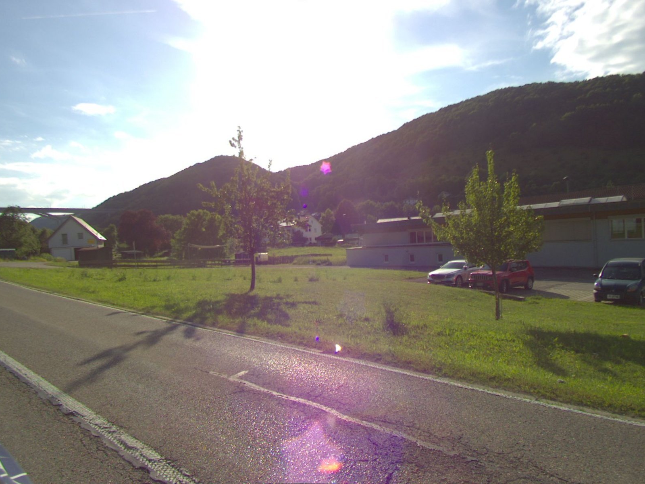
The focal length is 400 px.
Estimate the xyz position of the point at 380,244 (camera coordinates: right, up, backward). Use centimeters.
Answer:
(668, -25, -4713)

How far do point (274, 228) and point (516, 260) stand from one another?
9.89m

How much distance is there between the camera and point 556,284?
25.1 metres

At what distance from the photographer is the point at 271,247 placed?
1747cm

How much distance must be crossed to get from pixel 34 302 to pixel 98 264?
32.9 m

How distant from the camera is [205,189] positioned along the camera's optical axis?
17.5 metres

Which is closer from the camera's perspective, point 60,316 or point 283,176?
point 60,316

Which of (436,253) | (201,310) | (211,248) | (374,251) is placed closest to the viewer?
(201,310)

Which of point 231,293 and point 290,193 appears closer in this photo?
point 231,293

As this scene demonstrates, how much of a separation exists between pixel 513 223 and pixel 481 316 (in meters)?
3.42

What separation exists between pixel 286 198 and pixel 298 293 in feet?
13.5

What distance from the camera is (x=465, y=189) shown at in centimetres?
1171

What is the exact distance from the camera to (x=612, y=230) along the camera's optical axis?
100ft

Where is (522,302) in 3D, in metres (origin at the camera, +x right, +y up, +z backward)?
(8.82, -2.58, -18.19)

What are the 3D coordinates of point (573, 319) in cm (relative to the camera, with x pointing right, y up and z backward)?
(829, -249, -1371)

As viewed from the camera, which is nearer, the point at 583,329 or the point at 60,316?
the point at 60,316

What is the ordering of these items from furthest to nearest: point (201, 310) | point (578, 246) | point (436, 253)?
point (436, 253) → point (578, 246) → point (201, 310)

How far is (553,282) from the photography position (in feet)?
85.4

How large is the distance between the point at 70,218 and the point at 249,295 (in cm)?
7749

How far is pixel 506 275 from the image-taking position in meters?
21.2

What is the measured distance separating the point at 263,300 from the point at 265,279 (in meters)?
13.3

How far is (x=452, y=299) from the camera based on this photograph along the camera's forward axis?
17663 millimetres

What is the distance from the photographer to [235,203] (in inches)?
696
